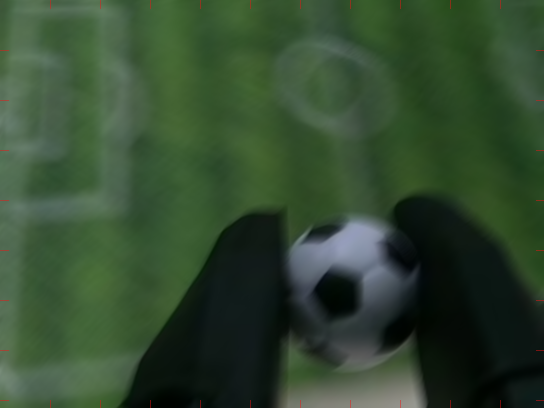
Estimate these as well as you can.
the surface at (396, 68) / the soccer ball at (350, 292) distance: 16.0 centimetres
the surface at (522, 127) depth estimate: 21.5 centimetres
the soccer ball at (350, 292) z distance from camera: 8.1 centimetres
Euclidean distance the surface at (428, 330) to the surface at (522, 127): 16.2 centimetres
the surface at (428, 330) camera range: 7.9 centimetres
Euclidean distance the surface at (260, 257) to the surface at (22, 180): 13.0 centimetres
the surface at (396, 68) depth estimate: 22.3 centimetres
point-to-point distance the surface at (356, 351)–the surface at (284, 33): 16.6 centimetres
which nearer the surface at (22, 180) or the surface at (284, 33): The surface at (22, 180)
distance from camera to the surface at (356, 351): 8.4 centimetres
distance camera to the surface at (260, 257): 7.8 centimetres
